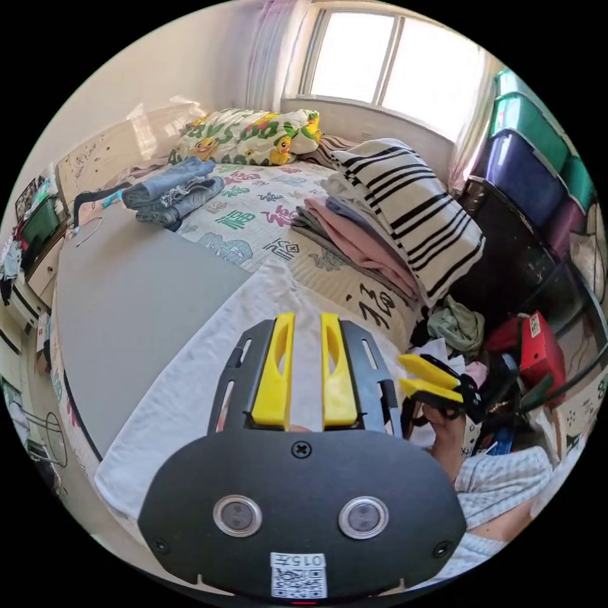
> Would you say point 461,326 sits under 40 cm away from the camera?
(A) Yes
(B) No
(B)
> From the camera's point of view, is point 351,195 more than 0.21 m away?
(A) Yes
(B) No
(A)
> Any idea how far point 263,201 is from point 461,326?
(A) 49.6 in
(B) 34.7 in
(A)
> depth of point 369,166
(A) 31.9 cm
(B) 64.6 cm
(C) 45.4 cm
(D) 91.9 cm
(A)
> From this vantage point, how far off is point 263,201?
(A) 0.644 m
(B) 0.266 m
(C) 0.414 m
(A)
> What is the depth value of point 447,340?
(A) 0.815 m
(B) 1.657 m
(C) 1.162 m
(A)
